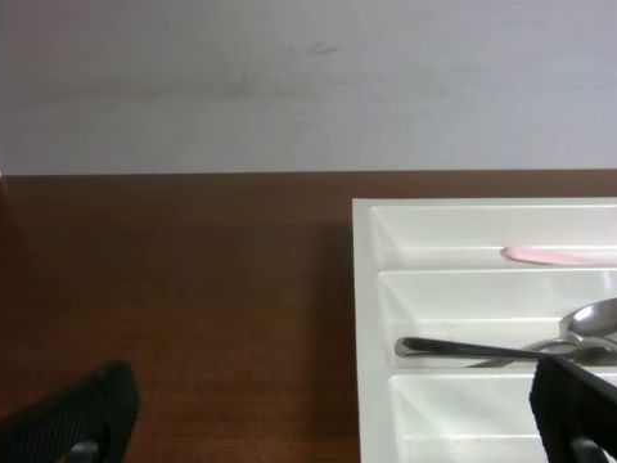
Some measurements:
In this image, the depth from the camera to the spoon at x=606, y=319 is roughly 319 mm.
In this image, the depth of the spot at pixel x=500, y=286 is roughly 328 mm.
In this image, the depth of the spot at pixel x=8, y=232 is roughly 531 mm.
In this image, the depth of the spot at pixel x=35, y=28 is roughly 571 mm.
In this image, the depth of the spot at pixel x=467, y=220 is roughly 414 mm.
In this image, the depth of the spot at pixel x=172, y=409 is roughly 292 mm.
